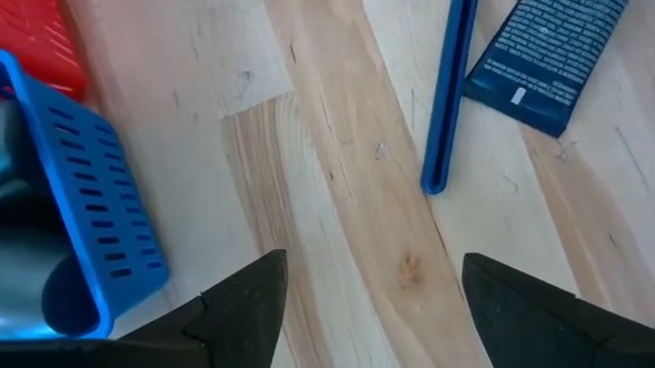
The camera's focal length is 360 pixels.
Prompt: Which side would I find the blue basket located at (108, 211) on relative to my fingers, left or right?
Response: left

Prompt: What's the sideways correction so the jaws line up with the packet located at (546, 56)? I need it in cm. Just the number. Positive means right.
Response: 7.3

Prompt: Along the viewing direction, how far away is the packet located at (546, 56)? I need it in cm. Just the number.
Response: 14.6

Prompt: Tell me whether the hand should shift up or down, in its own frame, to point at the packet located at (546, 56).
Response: up

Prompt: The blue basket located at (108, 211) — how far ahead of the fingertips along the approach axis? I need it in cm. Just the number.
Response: 4.4

